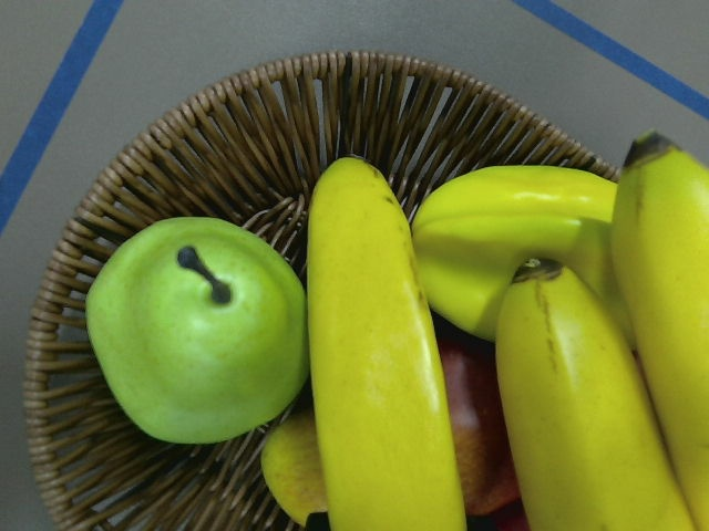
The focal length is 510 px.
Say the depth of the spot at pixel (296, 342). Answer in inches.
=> Roughly 6.0 inches
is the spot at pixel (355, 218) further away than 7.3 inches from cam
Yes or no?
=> No
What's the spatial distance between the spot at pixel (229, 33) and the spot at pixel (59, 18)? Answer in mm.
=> Roughly 67 millimeters
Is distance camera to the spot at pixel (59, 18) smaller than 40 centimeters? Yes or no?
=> Yes
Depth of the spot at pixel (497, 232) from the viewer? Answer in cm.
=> Roughly 16.3 centimeters
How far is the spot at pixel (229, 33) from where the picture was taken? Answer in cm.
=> Roughly 21.6 centimeters
